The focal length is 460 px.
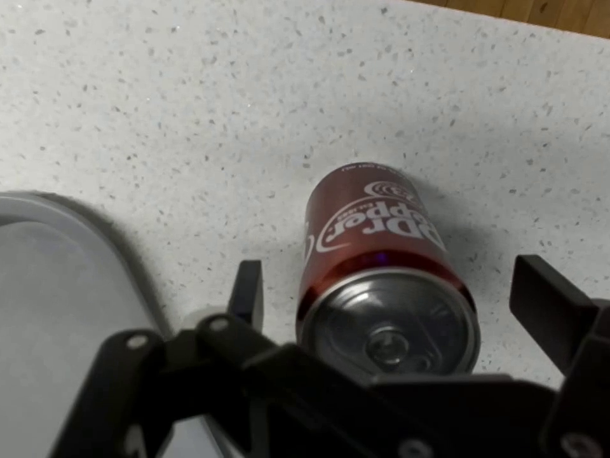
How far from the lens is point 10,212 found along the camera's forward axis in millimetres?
224

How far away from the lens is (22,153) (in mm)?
228

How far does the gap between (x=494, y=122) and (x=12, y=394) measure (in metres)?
0.319

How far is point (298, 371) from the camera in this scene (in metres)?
0.089

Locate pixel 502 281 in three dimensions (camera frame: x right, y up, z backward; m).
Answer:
(0.105, -0.028, -0.248)

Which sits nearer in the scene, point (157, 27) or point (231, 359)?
point (231, 359)

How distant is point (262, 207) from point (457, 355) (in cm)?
12.6

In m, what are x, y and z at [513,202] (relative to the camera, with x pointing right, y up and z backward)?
(0.103, 0.013, -0.230)

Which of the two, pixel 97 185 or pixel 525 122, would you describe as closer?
pixel 525 122

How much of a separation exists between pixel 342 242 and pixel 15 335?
226 mm

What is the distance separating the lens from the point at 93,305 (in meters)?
0.260

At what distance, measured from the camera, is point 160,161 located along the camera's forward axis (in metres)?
0.227

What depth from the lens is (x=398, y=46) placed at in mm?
202

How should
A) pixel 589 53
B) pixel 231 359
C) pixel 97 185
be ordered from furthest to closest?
1. pixel 97 185
2. pixel 589 53
3. pixel 231 359

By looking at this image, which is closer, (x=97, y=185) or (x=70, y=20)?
(x=70, y=20)

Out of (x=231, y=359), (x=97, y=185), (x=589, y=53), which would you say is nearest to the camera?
(x=231, y=359)

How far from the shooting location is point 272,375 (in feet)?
0.289

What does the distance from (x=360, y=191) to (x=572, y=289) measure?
0.267 ft

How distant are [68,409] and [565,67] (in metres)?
0.334

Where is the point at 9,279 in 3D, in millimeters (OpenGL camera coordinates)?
(-163, -28, -256)

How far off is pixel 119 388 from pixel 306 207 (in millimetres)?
148

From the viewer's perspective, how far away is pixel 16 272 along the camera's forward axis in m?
0.254

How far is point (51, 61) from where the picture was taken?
210mm
